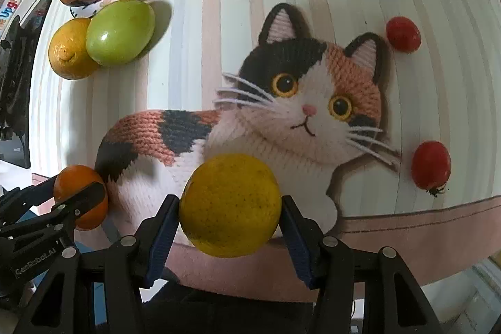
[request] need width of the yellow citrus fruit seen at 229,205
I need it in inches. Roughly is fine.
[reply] 2in
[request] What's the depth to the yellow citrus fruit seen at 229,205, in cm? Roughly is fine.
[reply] 9cm
